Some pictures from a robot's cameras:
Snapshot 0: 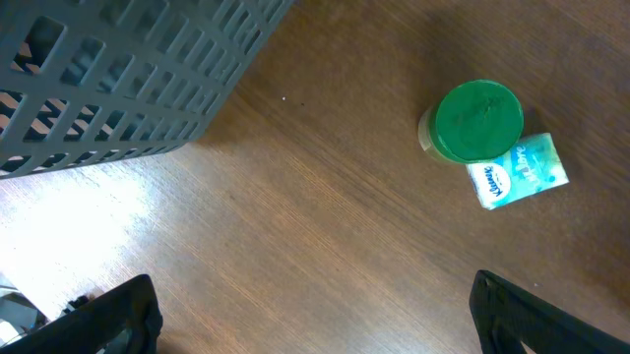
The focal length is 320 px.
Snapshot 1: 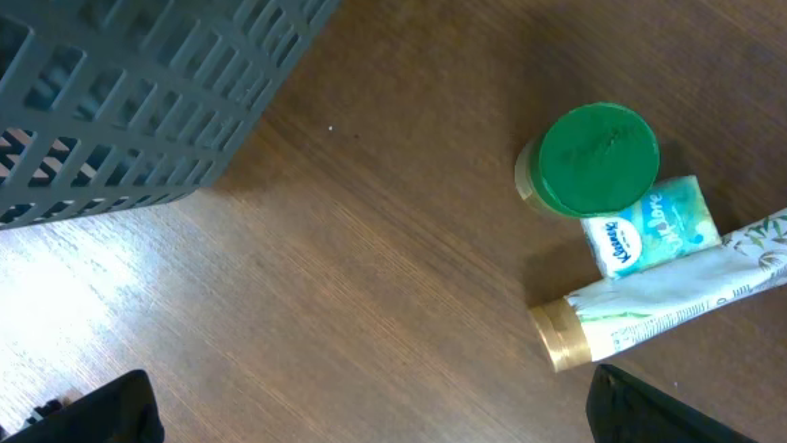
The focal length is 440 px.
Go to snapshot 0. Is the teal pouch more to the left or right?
Right
